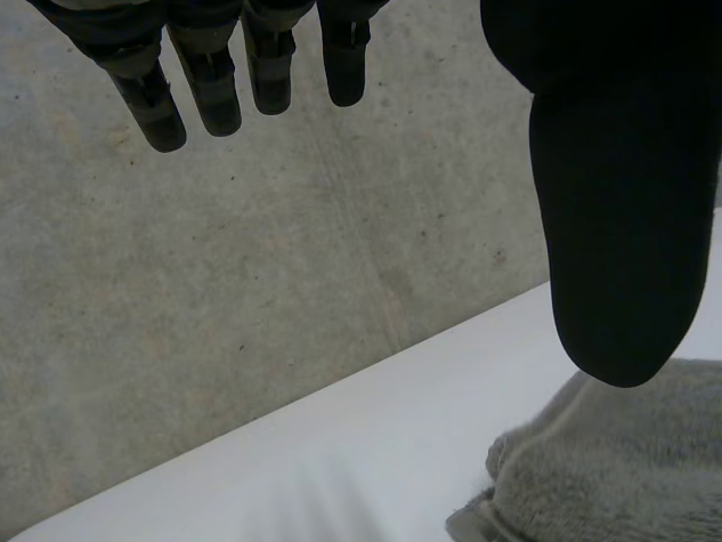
In camera coordinates, point (374, 71) has a depth of 65.3 cm.
Point (113, 273) sits 56.1 cm from the camera.
The estimated distance from point (242, 233) to point (532, 313) is 42.0 cm.
Looking through the camera, point (532, 313) is about 63.6 cm away.
From the viewpoint of this photo, point (441, 127) is 68.7 cm away.
The actual distance between point (441, 127) and point (250, 250) is close to 34.4 cm.
The Euclidean distance from point (374, 71) to point (443, 294) measures 34.8 cm.
